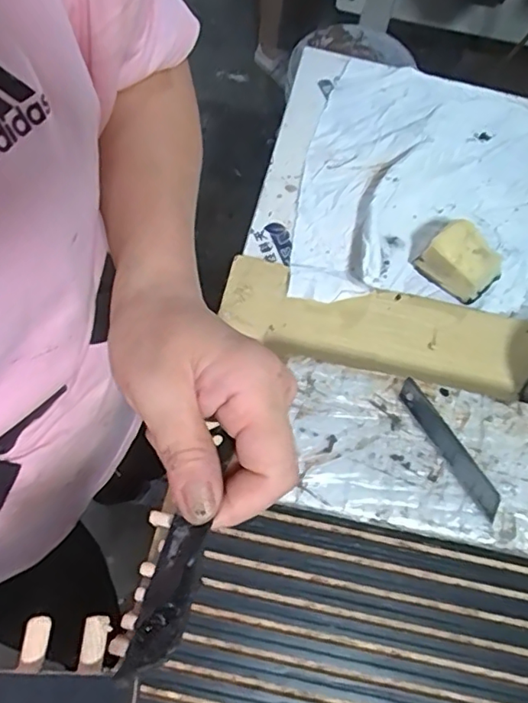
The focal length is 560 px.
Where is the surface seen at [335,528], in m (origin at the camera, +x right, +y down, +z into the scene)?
(0.046, 0.113, 0.357)

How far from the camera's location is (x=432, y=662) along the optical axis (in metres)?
0.34

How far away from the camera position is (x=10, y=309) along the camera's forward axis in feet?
0.83

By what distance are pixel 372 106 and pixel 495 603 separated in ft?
1.51

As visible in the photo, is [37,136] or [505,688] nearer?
[37,136]

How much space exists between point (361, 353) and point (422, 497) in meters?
0.14

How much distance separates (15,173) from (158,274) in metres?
0.07

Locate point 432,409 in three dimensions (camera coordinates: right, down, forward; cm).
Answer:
(11.4, 3.9, 37.8)

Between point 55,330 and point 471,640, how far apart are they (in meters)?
0.30

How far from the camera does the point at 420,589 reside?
35.0 cm

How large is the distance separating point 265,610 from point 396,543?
9.1 centimetres

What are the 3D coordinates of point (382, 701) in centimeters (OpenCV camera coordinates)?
(6.9, 20.3, 32.7)

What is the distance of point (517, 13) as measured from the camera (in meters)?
1.22

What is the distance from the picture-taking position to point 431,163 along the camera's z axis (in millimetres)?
528

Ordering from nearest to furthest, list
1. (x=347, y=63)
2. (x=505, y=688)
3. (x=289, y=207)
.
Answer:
(x=505, y=688)
(x=289, y=207)
(x=347, y=63)

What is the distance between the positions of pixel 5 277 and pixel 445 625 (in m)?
0.32

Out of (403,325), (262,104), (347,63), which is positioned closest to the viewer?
(403,325)

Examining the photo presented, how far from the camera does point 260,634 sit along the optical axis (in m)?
0.34

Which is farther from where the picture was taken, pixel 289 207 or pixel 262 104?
pixel 262 104

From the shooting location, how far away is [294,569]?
0.35 m

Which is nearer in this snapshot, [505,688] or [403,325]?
[505,688]

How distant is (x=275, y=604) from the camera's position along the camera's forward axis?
34.1 cm

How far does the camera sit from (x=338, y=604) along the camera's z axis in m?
0.34
